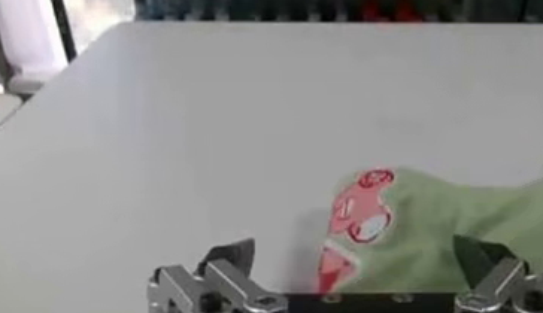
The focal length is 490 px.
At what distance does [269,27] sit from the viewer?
1.785 ft

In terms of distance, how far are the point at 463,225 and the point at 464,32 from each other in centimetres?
33.0

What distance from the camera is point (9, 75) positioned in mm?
1964

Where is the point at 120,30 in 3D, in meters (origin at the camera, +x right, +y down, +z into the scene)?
(-0.165, -0.140, 0.558)

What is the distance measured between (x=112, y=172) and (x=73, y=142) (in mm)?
53

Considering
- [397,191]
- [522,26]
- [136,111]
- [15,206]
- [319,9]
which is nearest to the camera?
[397,191]

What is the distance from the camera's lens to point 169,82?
0.45 meters

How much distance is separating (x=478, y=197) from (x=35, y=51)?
1.96m

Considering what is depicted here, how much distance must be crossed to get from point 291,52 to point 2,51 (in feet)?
5.75

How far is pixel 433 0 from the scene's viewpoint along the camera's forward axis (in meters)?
1.20

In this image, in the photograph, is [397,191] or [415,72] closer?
[397,191]

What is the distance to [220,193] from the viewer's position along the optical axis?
1.038 feet

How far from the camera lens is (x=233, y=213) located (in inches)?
11.81

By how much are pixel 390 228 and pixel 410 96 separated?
18.9 centimetres

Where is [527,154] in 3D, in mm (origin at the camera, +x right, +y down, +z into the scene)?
(181, -1, 329)

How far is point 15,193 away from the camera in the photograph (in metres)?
0.33

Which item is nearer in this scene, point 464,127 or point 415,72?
point 464,127

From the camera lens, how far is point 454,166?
0.33 meters

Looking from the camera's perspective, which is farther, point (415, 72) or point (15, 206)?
point (415, 72)

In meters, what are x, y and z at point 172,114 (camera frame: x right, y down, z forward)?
(-0.077, -0.034, 0.401)

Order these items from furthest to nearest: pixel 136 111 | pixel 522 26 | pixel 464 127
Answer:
pixel 522 26, pixel 136 111, pixel 464 127

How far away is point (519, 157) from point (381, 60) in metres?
0.18

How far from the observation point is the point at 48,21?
184.4 centimetres
